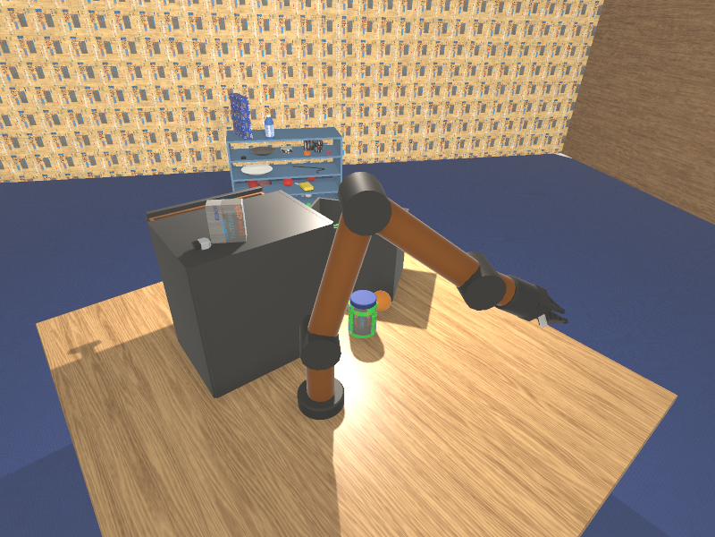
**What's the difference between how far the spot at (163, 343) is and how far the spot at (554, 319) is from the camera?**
Roughly 9.2 inches.

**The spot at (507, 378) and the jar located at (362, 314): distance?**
About 15.2 inches apart.

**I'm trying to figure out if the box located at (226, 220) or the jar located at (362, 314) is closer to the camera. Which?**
The box is in front.

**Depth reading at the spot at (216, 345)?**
The depth is 35.0 inches.

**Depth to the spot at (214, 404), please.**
Looks like 37.1 inches.

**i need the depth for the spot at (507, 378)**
Estimated at 40.6 inches.

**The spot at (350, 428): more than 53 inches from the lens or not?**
no

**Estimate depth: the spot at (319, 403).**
It's about 35.7 inches away.

